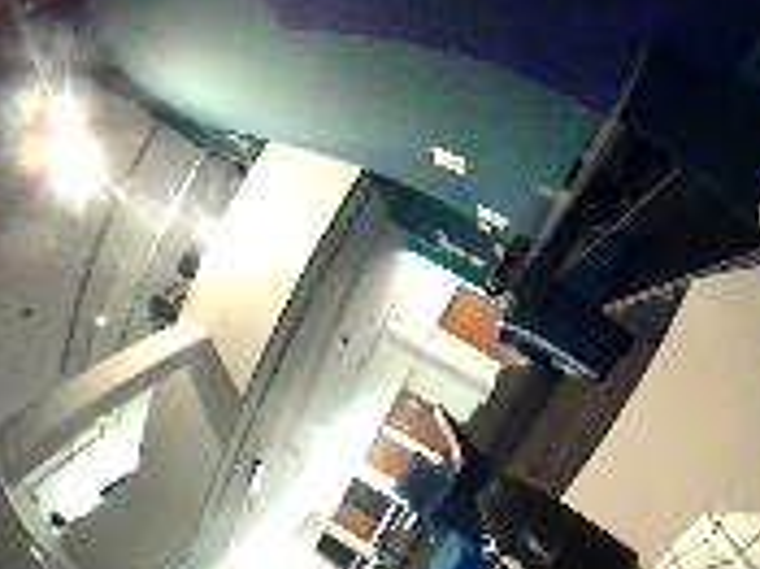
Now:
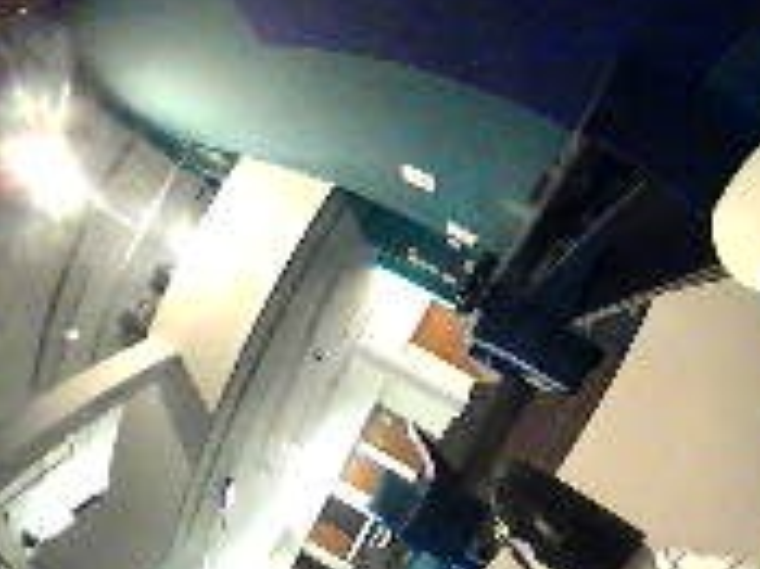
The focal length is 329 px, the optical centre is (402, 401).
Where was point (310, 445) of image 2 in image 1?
[336, 428]
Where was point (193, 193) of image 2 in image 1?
[220, 178]
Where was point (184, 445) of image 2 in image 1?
[214, 427]
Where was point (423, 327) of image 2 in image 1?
[451, 312]
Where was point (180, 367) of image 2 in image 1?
[210, 350]
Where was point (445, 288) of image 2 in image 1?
[472, 271]
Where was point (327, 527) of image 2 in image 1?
[352, 510]
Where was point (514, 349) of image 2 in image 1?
[544, 333]
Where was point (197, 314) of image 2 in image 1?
[227, 298]
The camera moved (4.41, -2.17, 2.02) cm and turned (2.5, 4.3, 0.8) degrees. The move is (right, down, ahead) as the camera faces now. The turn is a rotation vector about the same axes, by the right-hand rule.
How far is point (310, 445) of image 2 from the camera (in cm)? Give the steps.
Match in image 1: (336, 428)
Lens distortion: small
With the camera's turn undone = (336, 428) rotated by (-2.5, -4.3, -0.8) degrees = (310, 444)
Disparity in y = 444 - 445 = -1 px, too small to triangulate
Depth by eye ≈ 606.5 cm
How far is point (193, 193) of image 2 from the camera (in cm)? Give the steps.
Match in image 1: (220, 178)
Lens distortion: too large to triangulate
Depth by eye ≈ 402.8 cm
